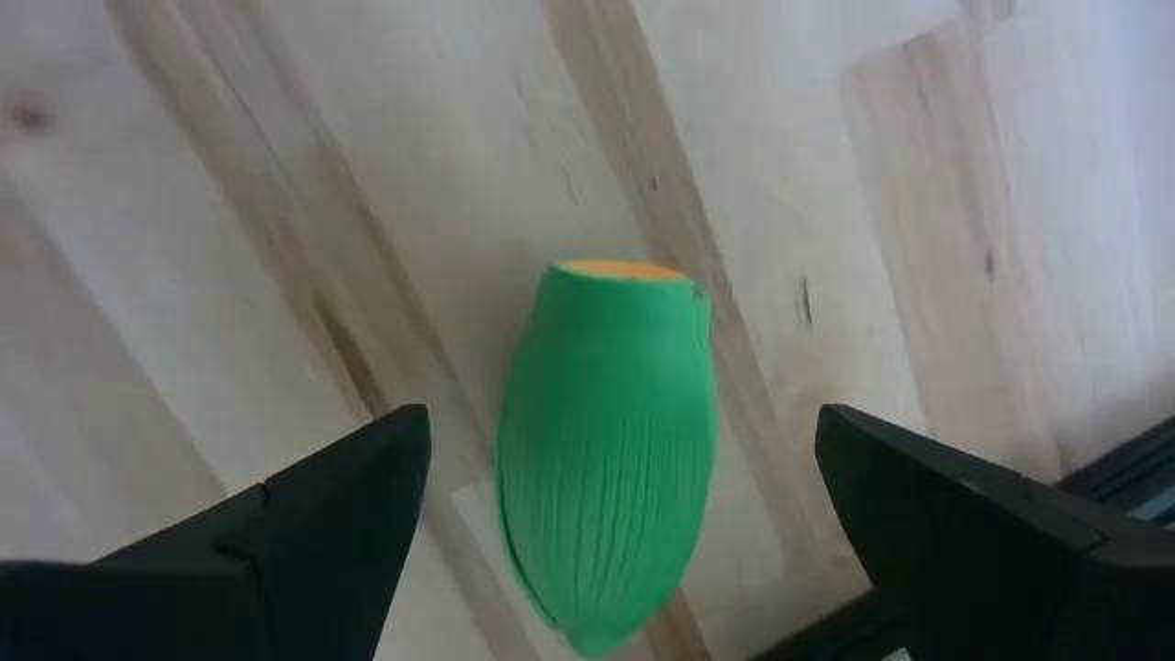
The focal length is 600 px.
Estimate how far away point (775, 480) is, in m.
0.167
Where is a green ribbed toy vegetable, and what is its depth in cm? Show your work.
Location: (610, 415)
Opposite edges: (498, 458), (713, 458)
Size in the image = 713 - 498 = 215 px
Real size ~ 4.2 cm
Depth = focal length * real size / size in the image = 600 * 4.2 / 215 = 11.7 cm
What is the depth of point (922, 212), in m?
0.161
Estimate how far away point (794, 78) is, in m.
0.146
